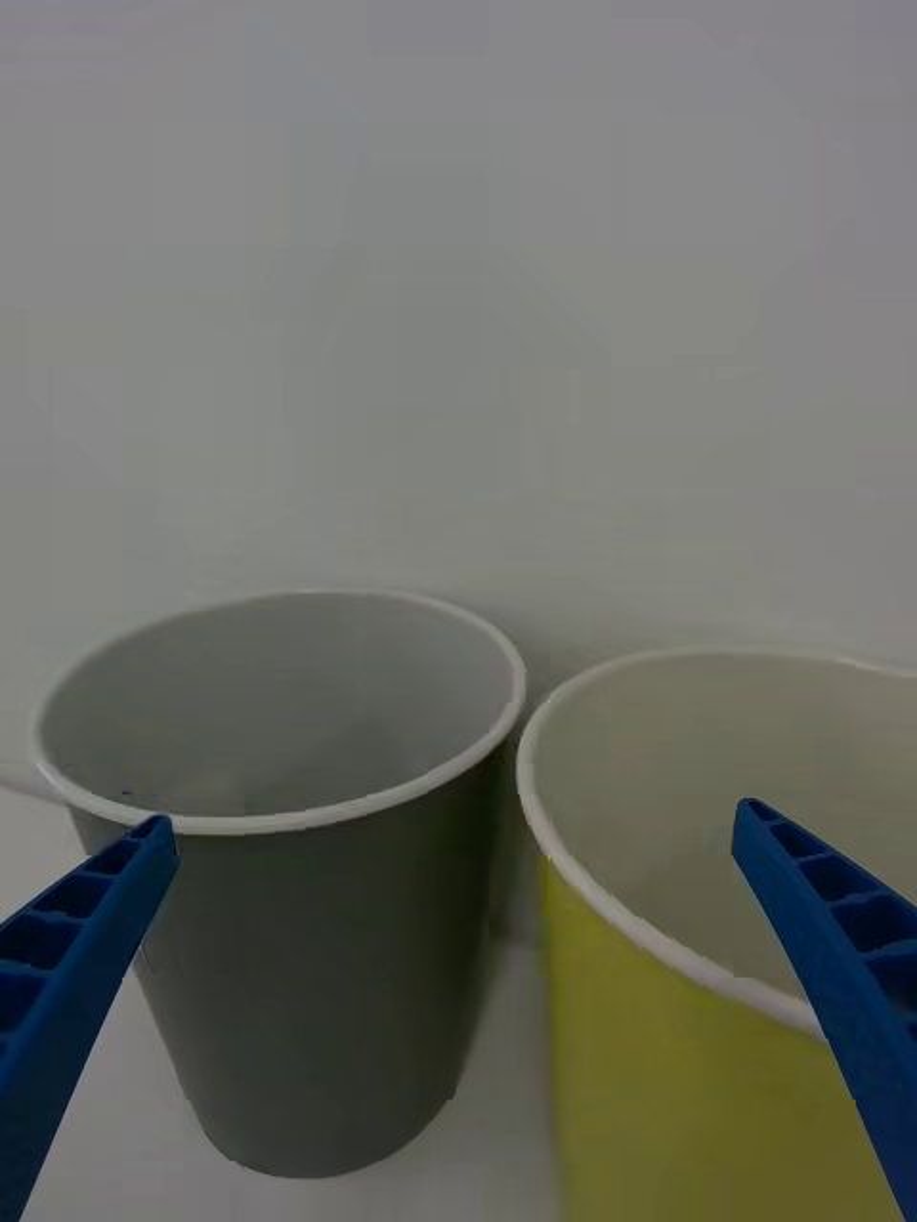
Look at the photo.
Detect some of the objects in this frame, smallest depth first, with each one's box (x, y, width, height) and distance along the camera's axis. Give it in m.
yellow paper cup: [518, 649, 399, 573]; 0.207 m
gray paper cup: [32, 590, 491, 586]; 0.436 m

